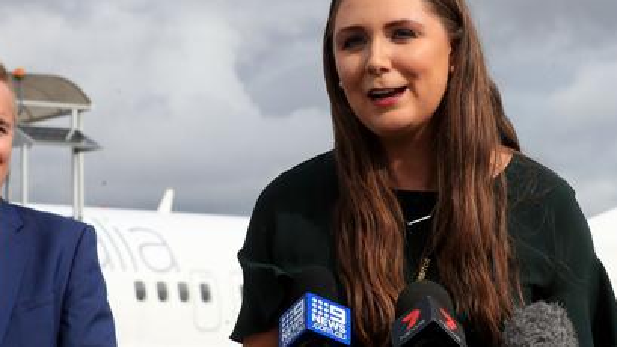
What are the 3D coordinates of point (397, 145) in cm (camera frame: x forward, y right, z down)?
(212, 13, -4)

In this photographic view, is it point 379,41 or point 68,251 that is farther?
point 68,251

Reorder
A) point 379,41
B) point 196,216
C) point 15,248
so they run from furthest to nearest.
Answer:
point 196,216 → point 15,248 → point 379,41

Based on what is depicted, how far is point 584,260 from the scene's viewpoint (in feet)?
6.73

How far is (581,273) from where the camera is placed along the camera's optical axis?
6.69 feet

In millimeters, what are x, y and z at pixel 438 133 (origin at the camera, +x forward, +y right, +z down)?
(2093, 186, -57)

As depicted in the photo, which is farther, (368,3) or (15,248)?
(15,248)

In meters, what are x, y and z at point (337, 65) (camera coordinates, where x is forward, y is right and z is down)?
(2.08, 0.04, -0.15)

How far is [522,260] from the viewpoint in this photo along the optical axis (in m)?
2.02

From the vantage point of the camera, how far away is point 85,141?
1018cm

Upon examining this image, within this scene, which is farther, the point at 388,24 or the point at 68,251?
the point at 68,251

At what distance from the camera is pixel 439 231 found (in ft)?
6.57

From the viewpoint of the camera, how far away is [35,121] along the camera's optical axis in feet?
37.5

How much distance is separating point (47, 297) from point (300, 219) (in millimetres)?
971

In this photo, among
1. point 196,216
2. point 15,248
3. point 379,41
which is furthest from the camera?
point 196,216

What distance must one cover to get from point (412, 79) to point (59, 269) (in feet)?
3.82

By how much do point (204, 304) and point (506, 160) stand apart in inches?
380

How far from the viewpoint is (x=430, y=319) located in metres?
1.68

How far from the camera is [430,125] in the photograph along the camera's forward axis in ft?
6.94

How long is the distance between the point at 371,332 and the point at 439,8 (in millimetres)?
476

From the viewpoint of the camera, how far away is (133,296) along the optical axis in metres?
11.1

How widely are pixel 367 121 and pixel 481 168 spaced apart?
0.17 meters

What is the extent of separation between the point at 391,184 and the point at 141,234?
9.53m
